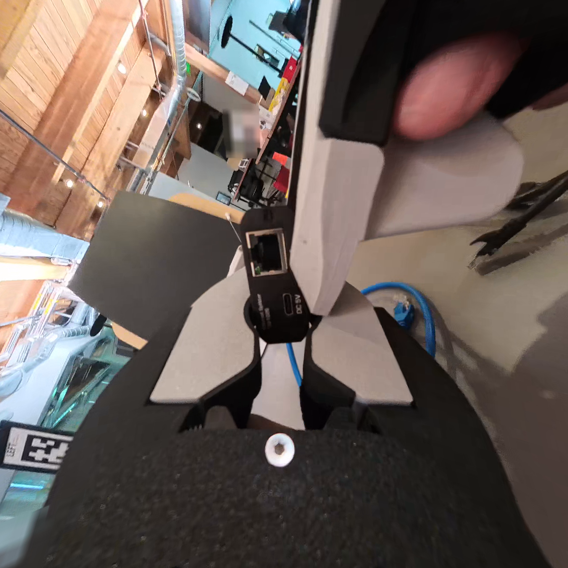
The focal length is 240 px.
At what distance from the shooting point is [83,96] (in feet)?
10.726

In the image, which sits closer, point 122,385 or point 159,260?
point 122,385

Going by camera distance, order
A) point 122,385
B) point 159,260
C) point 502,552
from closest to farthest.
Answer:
1. point 502,552
2. point 122,385
3. point 159,260

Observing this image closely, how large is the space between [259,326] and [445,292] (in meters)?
0.175

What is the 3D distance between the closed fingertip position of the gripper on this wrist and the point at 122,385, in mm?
97

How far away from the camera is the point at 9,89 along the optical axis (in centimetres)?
261.2

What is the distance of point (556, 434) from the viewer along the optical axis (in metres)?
0.116

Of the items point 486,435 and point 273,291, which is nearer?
point 486,435

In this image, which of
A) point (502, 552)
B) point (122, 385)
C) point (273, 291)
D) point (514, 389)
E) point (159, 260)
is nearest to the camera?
point (502, 552)

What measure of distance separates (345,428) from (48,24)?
4836 mm

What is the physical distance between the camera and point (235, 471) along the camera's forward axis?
46mm

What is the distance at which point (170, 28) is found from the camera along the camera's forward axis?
3.920m

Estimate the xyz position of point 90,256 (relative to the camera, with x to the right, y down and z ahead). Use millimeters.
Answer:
(-485, -68, 597)

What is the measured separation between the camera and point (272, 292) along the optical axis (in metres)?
0.089

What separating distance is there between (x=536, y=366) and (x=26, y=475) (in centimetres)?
767.1

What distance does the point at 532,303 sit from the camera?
0.143 m

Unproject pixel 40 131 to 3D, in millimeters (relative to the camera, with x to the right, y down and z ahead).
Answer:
(-3202, -2004, 3132)

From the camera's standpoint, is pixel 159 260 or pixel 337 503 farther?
pixel 159 260

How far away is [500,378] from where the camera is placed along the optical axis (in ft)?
0.468

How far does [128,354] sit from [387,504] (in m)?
2.114

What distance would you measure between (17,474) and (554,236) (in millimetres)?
7708

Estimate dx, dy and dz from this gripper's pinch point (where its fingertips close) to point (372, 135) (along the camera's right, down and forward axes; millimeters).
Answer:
(20, -22, -92)

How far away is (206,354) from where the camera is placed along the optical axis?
0.074 metres

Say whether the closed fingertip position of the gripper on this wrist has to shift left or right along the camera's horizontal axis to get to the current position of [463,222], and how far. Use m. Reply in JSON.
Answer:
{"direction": "right", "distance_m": 0.052}

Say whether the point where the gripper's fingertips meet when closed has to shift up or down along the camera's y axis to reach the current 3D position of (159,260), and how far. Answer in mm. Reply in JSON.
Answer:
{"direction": "up", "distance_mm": 41}

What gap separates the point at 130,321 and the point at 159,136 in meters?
5.772

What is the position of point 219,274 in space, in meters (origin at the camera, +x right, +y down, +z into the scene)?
(-0.127, -0.019, 0.468)
